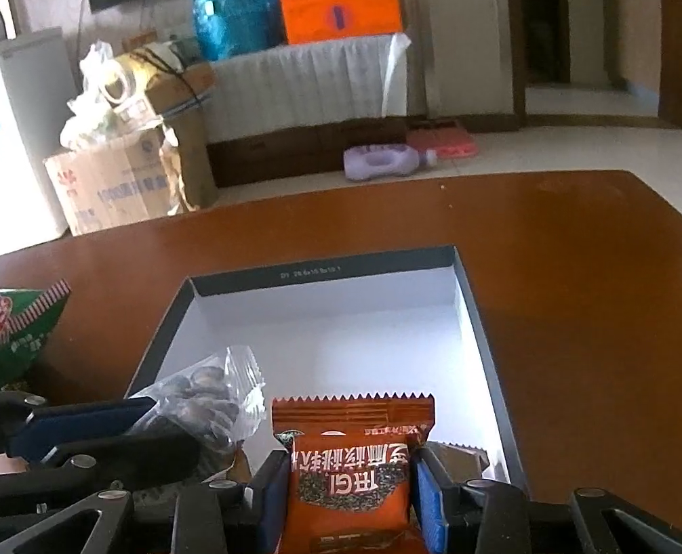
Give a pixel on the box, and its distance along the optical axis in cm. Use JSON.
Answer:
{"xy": [323, 273], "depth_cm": 31.2}

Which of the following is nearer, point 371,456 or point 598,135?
point 371,456

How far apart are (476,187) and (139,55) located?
1.409 m

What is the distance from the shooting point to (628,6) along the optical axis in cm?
260.1

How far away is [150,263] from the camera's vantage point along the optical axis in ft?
1.454

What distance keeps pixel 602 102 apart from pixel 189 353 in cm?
303.0

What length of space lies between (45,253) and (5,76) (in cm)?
152.9

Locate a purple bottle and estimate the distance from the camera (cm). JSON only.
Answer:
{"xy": [384, 161], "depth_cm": 174.9}

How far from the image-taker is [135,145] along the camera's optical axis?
1476 mm

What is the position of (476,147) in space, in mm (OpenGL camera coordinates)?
(552, 541, -1985)

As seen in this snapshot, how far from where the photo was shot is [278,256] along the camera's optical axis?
1.344 ft

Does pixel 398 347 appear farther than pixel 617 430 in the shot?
Yes

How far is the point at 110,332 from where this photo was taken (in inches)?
14.00

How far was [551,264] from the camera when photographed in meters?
0.344

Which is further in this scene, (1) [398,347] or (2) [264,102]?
(2) [264,102]

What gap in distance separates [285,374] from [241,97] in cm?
170.4

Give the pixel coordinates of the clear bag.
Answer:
(207, 398)

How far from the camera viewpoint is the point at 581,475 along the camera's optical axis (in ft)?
0.638

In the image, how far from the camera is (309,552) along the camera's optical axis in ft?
0.387

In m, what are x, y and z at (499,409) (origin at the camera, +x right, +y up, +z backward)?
(0.062, -0.051, -0.186)
